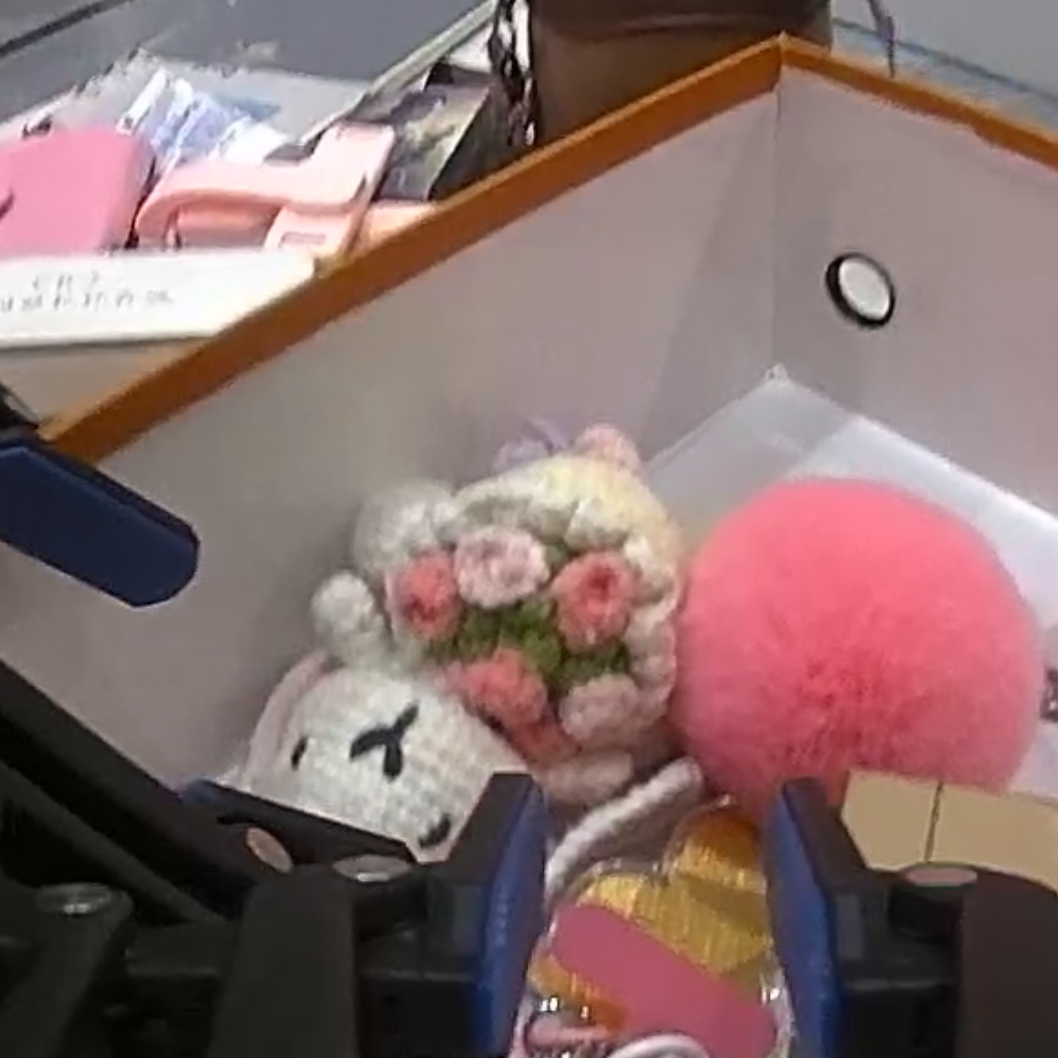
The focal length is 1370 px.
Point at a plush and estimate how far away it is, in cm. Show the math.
Location: (849, 627)
Edge pixels: (679, 655), (1034, 620)
Size in the image = sqrt((1034 - 679)^2 + (655 - 620)^2) = 357 px
Real size: about 7.4 cm
Depth = focal length * real size / size in the image = 1370 * 7.4 / 357 = 28.4 cm
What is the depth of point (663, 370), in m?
0.38
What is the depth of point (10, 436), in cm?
19.5
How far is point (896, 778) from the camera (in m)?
0.25
